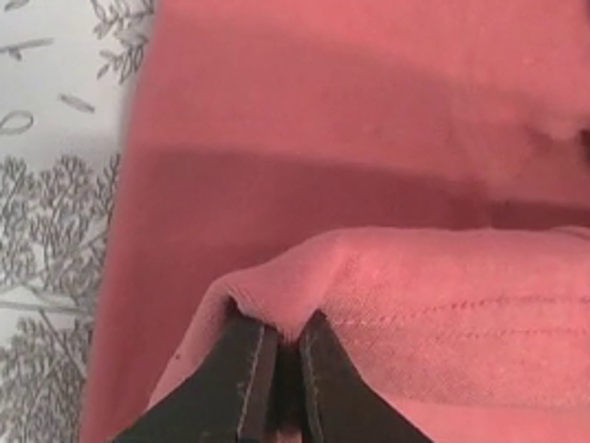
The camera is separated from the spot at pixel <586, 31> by 23.5 centimetres.
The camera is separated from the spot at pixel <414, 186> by 23.8 centimetres.
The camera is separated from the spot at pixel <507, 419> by 20.8 centimetres.
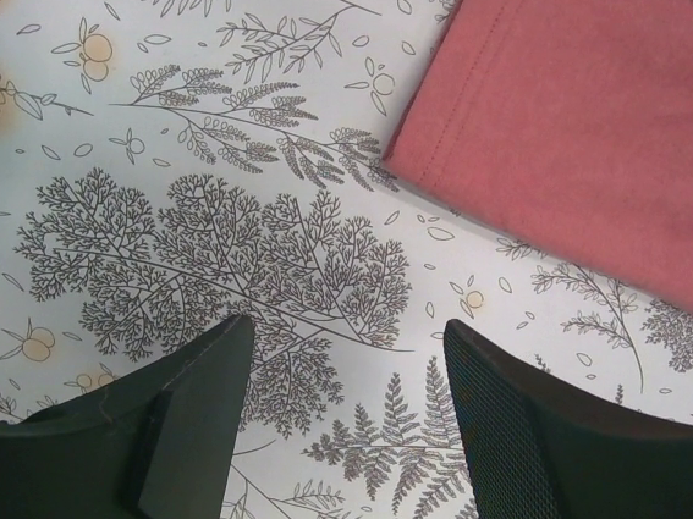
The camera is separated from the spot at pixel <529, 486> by 7.6 centimetres.
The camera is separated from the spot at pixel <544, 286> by 20.2 centimetres.
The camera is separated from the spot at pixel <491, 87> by 18.1 centimetres.
